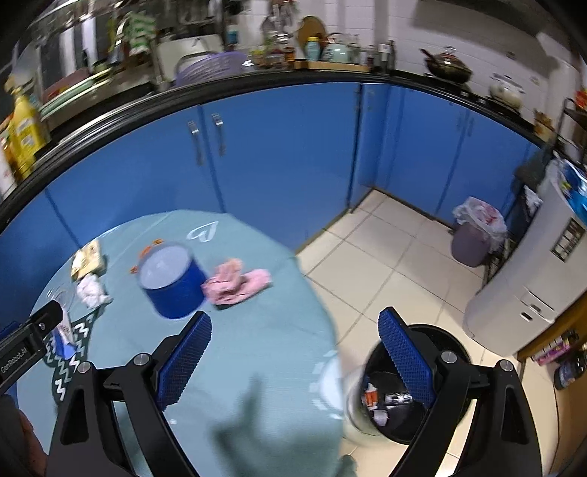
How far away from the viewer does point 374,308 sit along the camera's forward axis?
87.1 cm

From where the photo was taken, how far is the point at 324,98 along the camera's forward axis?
69.8cm

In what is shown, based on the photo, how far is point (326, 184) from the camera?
3.244 ft

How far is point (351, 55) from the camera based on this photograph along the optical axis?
3.403 feet

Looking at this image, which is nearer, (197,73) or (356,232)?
(197,73)

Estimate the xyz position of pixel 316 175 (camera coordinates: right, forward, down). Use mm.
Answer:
(93, 898, -251)

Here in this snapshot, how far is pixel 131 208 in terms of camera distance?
40.5 cm

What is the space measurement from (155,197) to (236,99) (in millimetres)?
298

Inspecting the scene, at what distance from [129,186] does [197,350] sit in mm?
444

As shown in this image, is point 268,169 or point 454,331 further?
point 454,331

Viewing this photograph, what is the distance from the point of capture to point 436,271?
993 mm

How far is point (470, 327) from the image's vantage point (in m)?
0.722

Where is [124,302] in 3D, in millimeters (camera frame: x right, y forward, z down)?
(-225, 237, 82)

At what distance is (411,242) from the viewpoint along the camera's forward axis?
113.6cm

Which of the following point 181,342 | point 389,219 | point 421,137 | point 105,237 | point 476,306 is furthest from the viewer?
point 389,219

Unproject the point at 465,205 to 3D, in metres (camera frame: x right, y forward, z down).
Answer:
(0.860, 0.916, -0.176)

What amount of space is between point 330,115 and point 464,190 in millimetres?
868

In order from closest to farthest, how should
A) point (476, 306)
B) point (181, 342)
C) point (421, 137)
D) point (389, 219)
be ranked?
point (181, 342)
point (476, 306)
point (421, 137)
point (389, 219)

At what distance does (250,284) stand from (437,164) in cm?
126.4

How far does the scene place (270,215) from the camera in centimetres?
79.9

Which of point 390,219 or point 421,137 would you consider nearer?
point 421,137

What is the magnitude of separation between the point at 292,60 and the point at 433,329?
1.352 m

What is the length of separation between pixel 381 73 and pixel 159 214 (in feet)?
5.237
